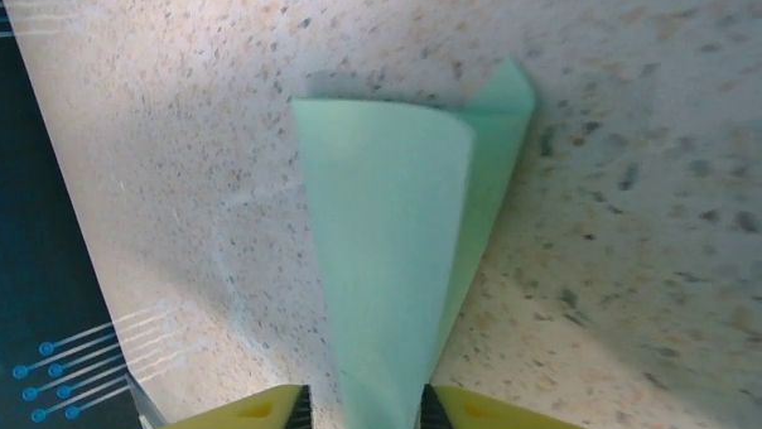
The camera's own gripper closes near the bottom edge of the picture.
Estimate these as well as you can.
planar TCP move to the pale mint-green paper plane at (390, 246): 7 mm to the right, 7 mm up
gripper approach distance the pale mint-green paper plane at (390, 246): 51 mm
